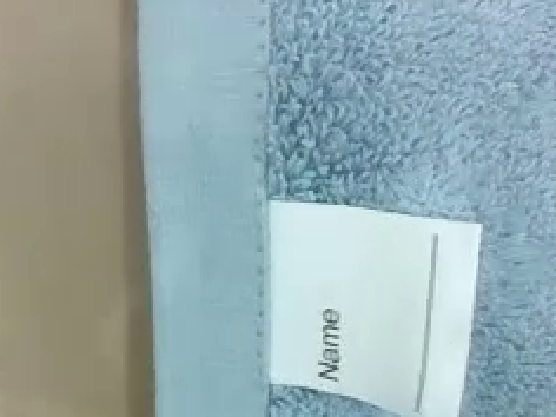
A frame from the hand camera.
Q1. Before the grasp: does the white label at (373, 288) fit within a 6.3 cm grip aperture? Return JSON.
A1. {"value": true}

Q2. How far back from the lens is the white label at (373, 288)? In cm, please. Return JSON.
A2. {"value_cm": 13.5}

